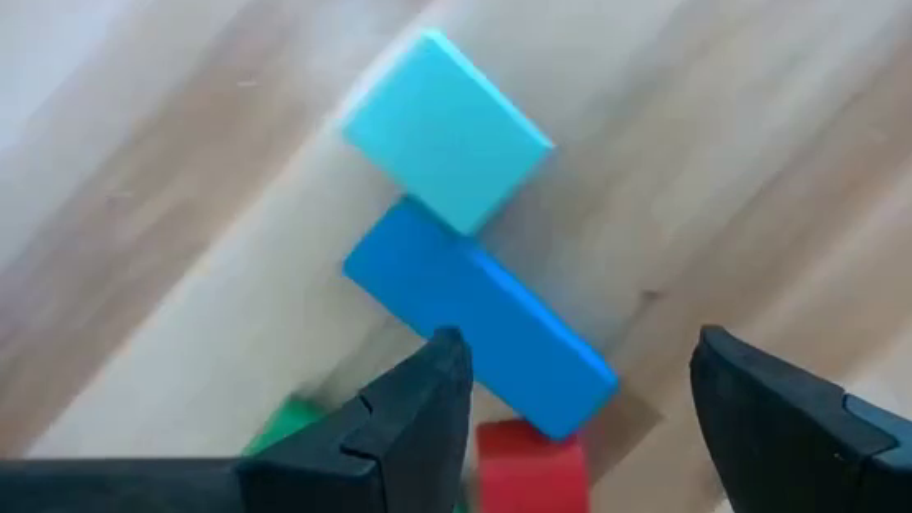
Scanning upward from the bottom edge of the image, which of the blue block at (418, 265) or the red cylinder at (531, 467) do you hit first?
The red cylinder

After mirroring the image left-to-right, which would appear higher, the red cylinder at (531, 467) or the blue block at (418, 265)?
The blue block

